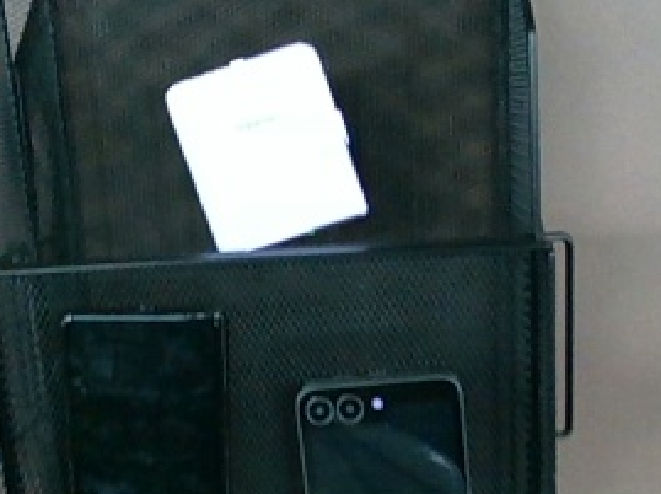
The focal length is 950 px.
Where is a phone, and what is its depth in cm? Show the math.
Pixel: (141, 372)
Edge pixels: (70, 482), (225, 476)
Size in pixels = √((225 − 70)² + (482 − 476)²) = 155 px
True size ≈ 7.0 cm
Distance = focal length × true size / size in pixels = 950 × 7.0 / 155 = 42.9 cm
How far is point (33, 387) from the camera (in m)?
0.467
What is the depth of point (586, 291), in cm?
53.7
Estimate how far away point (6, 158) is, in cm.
44.2
